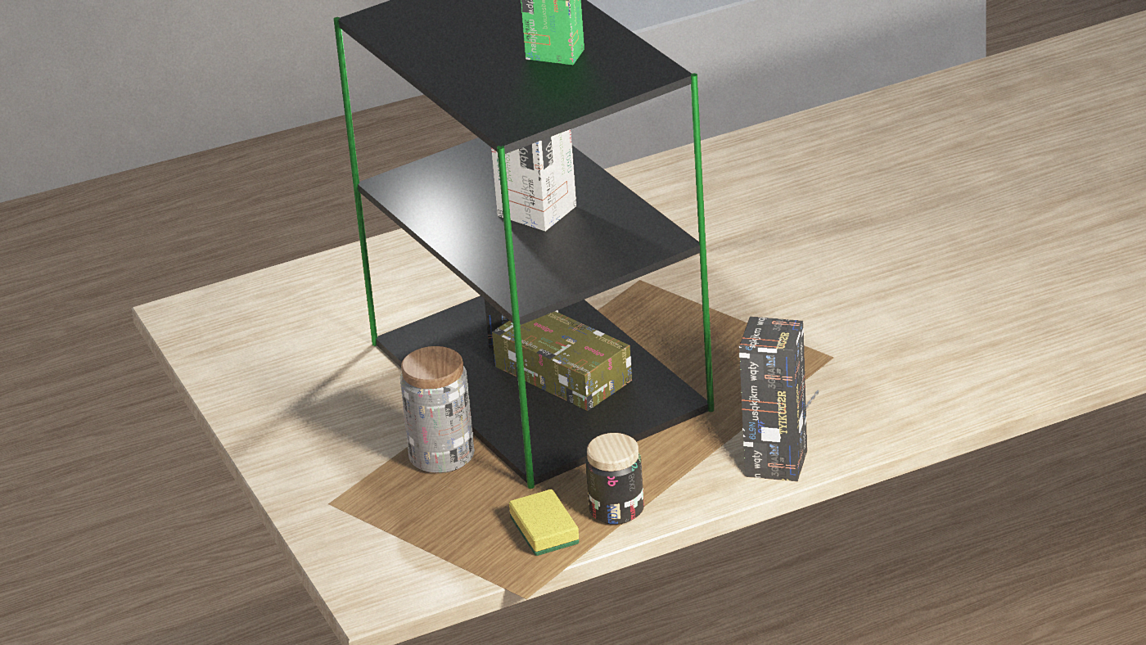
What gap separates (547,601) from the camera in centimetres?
540.9

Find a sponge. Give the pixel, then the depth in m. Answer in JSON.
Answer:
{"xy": [543, 522], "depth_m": 4.129}

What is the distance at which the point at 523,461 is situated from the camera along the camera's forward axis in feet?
13.985

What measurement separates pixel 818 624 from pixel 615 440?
1.268 m

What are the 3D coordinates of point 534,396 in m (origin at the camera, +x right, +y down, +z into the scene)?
(-0.050, 0.097, 4.380)

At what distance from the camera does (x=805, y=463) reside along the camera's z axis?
423.9 centimetres

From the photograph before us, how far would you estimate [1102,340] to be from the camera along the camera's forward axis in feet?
14.510

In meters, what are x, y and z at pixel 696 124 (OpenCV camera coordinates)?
(0.151, -0.243, 4.105)

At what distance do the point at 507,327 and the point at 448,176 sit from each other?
0.214 meters

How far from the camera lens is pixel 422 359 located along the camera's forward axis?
4.227 m

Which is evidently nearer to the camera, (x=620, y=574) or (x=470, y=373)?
(x=470, y=373)

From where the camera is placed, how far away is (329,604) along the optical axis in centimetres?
406.4

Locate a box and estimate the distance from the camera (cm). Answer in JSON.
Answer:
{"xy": [773, 398], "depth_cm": 414.4}

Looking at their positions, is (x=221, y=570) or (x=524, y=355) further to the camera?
(x=221, y=570)

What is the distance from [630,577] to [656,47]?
33.88 inches

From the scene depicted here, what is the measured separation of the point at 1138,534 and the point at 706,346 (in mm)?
1419

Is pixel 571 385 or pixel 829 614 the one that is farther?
pixel 829 614

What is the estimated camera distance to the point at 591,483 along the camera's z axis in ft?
13.565

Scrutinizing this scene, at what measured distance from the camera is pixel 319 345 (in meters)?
4.534
